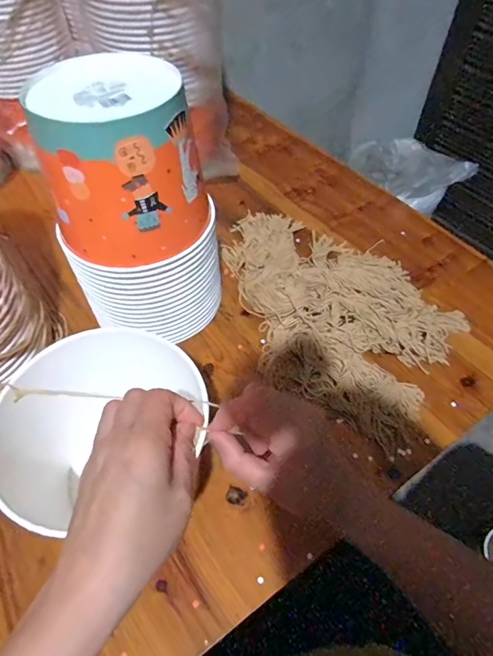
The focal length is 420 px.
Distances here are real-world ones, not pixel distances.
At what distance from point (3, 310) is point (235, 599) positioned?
1.143 feet

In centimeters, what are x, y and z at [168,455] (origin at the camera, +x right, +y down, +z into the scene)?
(-4.7, 7.7, 25.1)

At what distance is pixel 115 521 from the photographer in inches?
8.83

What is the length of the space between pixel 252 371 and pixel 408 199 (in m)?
1.010

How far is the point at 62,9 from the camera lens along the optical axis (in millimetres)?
612

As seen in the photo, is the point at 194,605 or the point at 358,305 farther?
the point at 358,305

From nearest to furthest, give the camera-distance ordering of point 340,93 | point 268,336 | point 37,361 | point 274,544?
1. point 37,361
2. point 274,544
3. point 268,336
4. point 340,93

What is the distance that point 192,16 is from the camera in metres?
0.514

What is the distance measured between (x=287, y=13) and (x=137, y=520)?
4.224 ft

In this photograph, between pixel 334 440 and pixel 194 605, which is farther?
pixel 334 440

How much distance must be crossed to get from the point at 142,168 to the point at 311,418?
29.3 centimetres

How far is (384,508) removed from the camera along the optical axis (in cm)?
40.6

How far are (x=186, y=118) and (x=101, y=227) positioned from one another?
4.74 inches

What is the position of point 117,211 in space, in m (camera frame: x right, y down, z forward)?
(-0.111, -0.100, 0.359)

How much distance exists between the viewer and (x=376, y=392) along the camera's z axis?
0.454 metres

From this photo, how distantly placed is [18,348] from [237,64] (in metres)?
1.136

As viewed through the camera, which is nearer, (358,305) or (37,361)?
(37,361)

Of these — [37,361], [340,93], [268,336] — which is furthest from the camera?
[340,93]

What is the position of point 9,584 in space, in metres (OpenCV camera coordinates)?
(-0.211, 0.228, 0.370)

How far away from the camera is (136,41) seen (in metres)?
0.527

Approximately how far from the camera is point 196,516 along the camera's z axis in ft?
1.289

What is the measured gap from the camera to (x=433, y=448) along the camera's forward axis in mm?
434

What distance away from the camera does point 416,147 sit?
1210 millimetres
